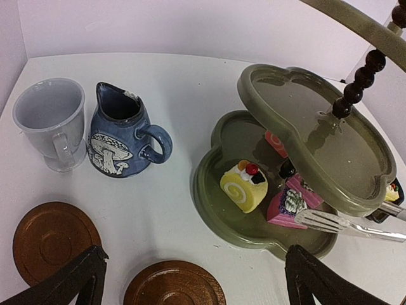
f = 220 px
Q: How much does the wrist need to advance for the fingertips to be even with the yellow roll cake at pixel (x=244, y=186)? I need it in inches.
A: 5.9
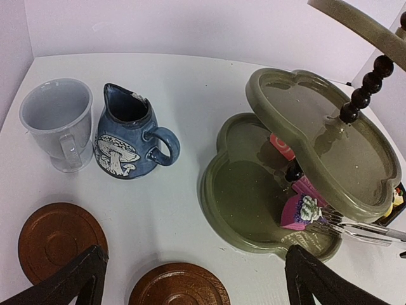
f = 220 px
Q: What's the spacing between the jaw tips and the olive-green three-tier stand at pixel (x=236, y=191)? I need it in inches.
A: 8.2
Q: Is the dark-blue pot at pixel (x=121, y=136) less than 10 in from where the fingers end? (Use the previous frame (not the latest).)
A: Yes
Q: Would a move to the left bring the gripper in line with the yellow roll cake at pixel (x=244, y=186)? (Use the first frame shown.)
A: No
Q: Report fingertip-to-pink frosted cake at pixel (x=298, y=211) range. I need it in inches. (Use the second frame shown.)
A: 8.3
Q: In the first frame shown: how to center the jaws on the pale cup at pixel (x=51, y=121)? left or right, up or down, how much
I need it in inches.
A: 7.5 to the left and 0.7 up
